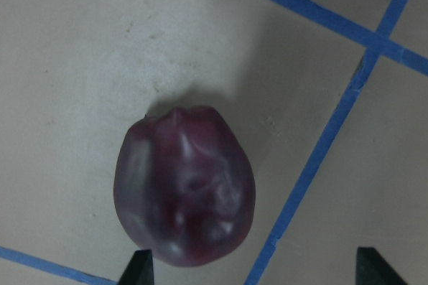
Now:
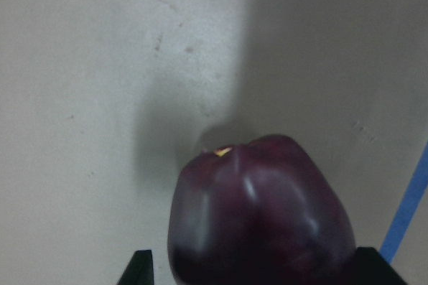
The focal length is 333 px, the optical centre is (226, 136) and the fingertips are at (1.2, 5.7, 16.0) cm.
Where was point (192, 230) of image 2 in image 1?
[135, 169]
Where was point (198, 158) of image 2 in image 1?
[145, 118]
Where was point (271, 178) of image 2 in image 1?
[199, 132]
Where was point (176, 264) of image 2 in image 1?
[118, 196]
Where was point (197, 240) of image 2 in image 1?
[138, 177]
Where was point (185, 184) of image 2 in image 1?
[132, 136]
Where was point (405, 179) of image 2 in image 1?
[299, 168]
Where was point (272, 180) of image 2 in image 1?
[200, 134]
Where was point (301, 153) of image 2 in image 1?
[223, 121]
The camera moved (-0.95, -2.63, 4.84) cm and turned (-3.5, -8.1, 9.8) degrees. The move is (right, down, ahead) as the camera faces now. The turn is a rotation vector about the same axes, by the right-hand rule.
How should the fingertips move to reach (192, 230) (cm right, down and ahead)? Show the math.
Same point in image 1: (135, 169)
Lens distortion: small
With the camera's turn undone = (135, 169) rotated by (3.5, 8.1, -9.8) degrees = (189, 159)
Shift in y = 159 − 230 = -71 px
Pixels from centre = 159 − 136 = 23 px
Depth = (focal length × move down − pixels from centre × move ahead) ÷ shift = (333 × (-2.63) − 23 × 4.84) ÷ (-71) = (-875.79 − 111.32) ÷ (-71) = -987.11 ÷ (-71) = 13.9 cm
Right of the camera = (x − centre x) × depth ÷ focal length = (192 − 226) × 13.9 ÷ 333 = -1.4 cm
Down from the camera = (y − centre y) × depth ÷ focal length = (230 − 136) × 13.9 ÷ 333 = 3.9 cm
Offset = (right, down, depth) − fingertips = (-1.4, 3.9, 13.9) − (1.2, 5.7, 16.0) = (-2.6, -1.8, -2.1) cm
Would the fingertips close on that exact spot? no
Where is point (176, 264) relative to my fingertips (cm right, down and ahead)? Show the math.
Same point in image 1: (118, 196)
Lens distortion: small
With the camera's turn undone = (118, 196) rotated by (3.5, 8.1, -9.8) degrees = (178, 186)
Shift in y = 186 − 264 = -78 px
Pixels from centre = 186 − 136 = 50 px
Depth = (focal length × move down − pixels from centre × move ahead) ÷ shift = (333 × (-2.63) − 50 × 4.84) ÷ (-78) = (-875.79 − 242) ÷ (-78) = -1117.79 ÷ (-78) = 14.3 cm
Right of the camera = (x − centre x) × depth ÷ focal length = (176 − 226) × 14.3 ÷ 333 = -2.1 cm
Down from the camera = (y − centre y) × depth ÷ focal length = (264 − 136) × 14.3 ÷ 333 = 5.5 cm
Offset = (right, down, depth) − fingertips = (-2.1, 5.5, 14.3) − (1.2, 5.7, 16.0) = (-3.3, -0.2, -1.7) cm
Would the fingertips close on that exact spot? maybe
